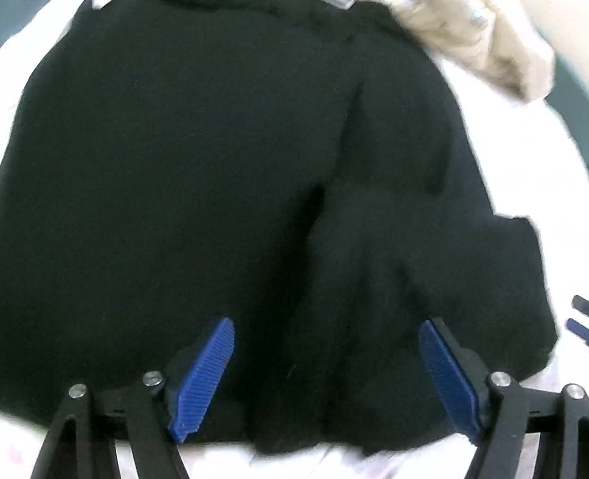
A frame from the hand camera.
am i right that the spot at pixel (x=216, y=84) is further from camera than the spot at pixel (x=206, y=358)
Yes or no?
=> yes
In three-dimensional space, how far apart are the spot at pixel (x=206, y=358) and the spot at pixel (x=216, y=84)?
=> 219 millimetres
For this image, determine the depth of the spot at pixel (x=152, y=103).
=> 193 millimetres
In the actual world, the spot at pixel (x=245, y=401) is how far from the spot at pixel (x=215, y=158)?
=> 162 millimetres
